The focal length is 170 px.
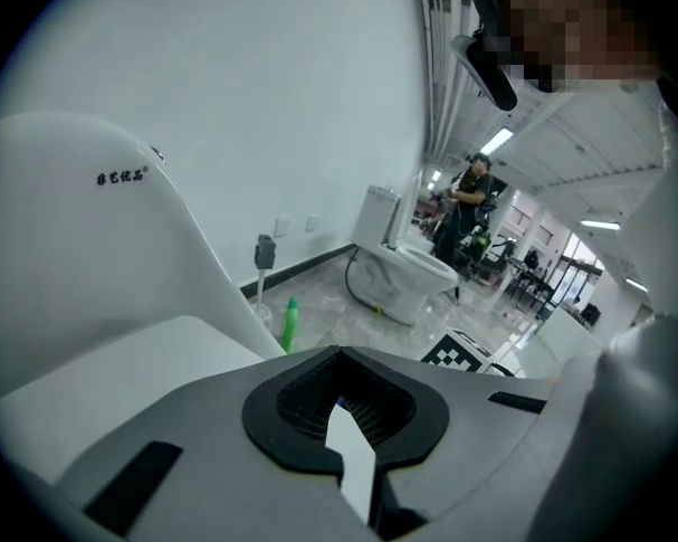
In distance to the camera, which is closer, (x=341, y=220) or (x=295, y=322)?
(x=295, y=322)

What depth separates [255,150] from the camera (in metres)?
0.456

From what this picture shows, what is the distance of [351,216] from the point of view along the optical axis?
143.6cm

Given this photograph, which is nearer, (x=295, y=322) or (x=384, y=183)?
(x=295, y=322)

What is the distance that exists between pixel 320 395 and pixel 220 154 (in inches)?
23.59

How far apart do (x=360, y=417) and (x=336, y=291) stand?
1.039 meters

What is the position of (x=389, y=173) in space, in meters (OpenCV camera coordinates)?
(0.604, -1.155, 1.797)

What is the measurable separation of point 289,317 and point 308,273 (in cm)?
67.2

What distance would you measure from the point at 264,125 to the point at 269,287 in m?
0.763

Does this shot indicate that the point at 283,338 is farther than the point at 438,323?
No

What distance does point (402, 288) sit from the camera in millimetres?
1000

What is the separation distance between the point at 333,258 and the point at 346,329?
811 millimetres

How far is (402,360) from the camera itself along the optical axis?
9.0 centimetres

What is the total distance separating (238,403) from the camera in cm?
4.9

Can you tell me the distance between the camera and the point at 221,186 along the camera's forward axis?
1.400 feet

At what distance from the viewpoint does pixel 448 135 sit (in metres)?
2.702

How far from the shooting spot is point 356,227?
0.923m

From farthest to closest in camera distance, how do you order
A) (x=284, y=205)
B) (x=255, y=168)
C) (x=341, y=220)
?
(x=341, y=220) → (x=284, y=205) → (x=255, y=168)

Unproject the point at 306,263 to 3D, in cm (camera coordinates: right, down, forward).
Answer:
(-22.4, -5.4, 115.2)

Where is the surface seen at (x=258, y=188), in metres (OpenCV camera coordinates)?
(-0.302, -0.310, 0.557)

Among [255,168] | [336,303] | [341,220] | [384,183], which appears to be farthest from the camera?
[384,183]

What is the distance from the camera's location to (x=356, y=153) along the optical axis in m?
1.026

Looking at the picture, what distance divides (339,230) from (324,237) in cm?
21.7
